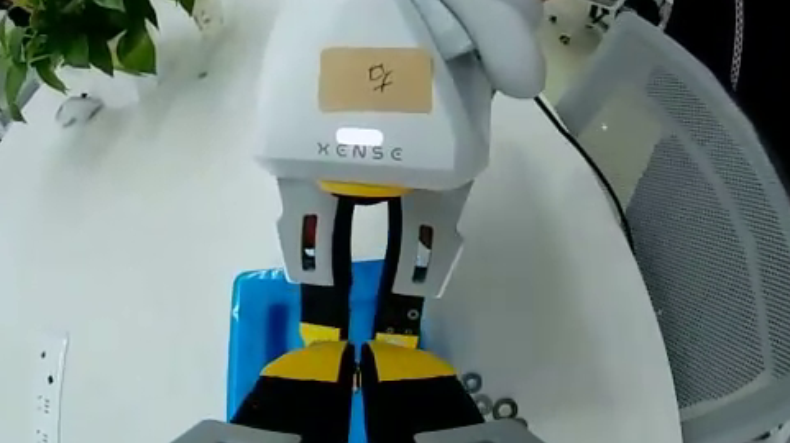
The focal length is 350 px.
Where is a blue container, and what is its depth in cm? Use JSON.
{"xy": [266, 299], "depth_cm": 24.7}
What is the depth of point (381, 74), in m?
0.077
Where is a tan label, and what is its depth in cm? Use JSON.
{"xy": [360, 77], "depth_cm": 7.8}
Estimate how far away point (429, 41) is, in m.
0.079
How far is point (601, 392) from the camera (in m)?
0.181
